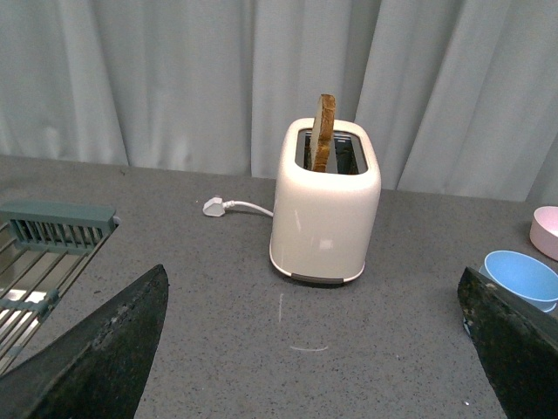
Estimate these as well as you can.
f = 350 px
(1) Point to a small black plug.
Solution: I can't tell, because I don't see any small black plug.
(2) From where this photo was taken, how far away is the green rack (m)? Use a full sentence.
Solution: From the viewpoint of this photo, the green rack is 0.597 m away.
(3) pixel x=370, y=181 vs the loose white plug, which is further away
Use a full sentence.
Solution: Between pixel x=370, y=181 and the loose white plug, the object deeper in the scene is the loose white plug.
(4) Length of the straight line joining pixel x=436, y=360 and pixel x=404, y=52 (m)? Use a full sentence.
Solution: The estimated distance from pixel x=404, y=52 to pixel x=436, y=360 is 0.470 m.
